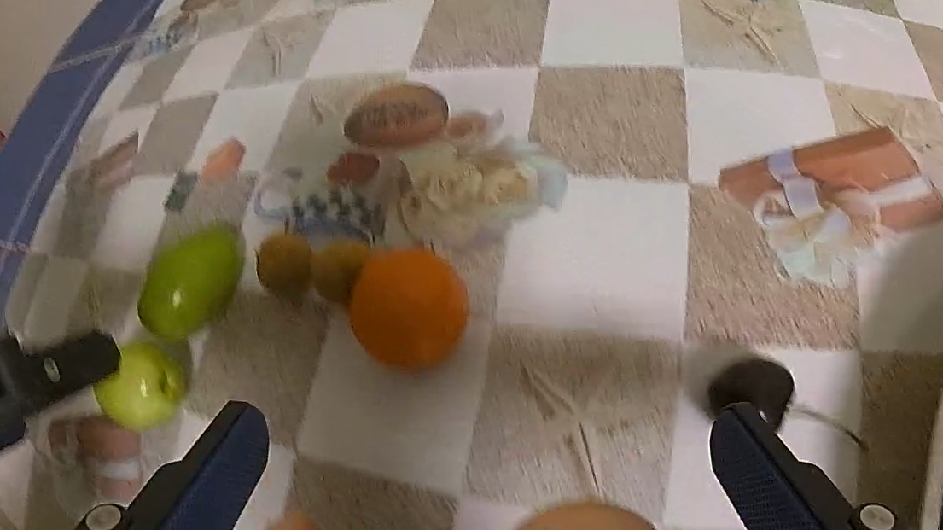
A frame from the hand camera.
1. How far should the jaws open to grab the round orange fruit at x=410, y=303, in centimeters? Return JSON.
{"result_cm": 3.8}
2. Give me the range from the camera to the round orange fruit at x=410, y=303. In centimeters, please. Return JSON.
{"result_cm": 15.9}
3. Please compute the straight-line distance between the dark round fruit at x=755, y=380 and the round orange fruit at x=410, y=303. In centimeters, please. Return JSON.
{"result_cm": 10.7}
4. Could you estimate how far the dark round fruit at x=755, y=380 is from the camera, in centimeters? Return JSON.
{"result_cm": 13.7}
